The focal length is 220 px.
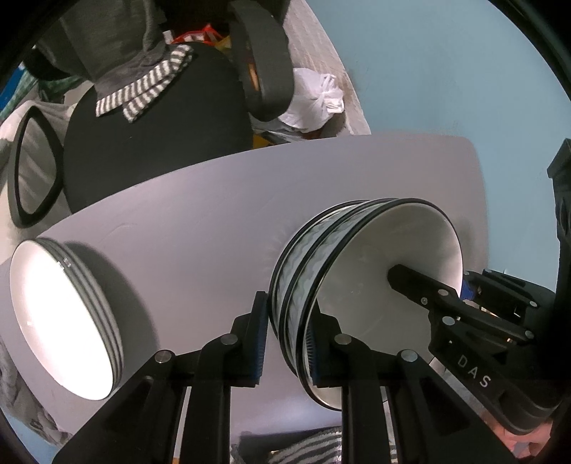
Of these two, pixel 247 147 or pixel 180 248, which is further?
pixel 247 147

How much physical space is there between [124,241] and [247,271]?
11.5cm

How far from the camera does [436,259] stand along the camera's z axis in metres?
0.11

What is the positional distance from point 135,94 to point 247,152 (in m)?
0.38

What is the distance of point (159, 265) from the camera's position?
16.1cm

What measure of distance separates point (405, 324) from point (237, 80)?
47.3cm

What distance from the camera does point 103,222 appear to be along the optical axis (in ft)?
0.47

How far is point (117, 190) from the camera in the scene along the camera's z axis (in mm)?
326

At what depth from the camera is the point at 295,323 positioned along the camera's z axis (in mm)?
86

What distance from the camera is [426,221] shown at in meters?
0.10

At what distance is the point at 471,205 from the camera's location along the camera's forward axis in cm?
23.2

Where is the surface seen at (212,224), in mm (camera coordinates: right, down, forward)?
(-59, -16, 167)

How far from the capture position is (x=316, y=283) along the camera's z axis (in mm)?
81

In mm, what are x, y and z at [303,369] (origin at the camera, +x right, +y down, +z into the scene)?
(8, 54, 82)

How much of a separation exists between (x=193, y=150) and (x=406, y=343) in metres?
0.42

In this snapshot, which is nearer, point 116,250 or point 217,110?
point 116,250

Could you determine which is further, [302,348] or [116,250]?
[116,250]
